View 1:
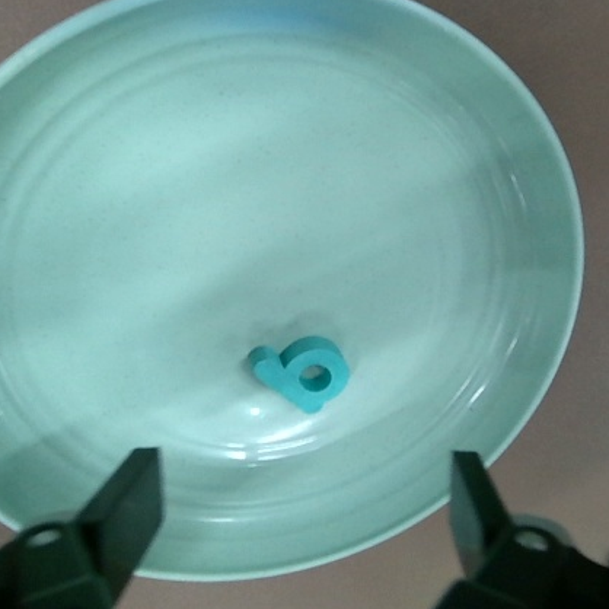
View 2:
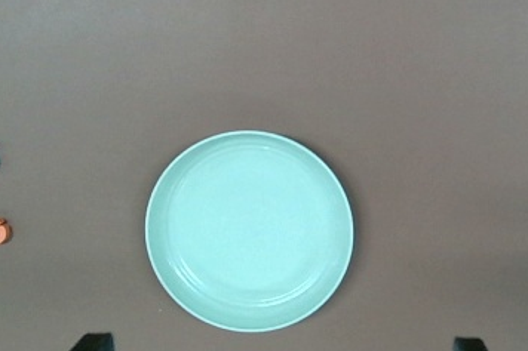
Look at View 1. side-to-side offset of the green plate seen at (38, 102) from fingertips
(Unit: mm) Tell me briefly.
It's 63 mm left.
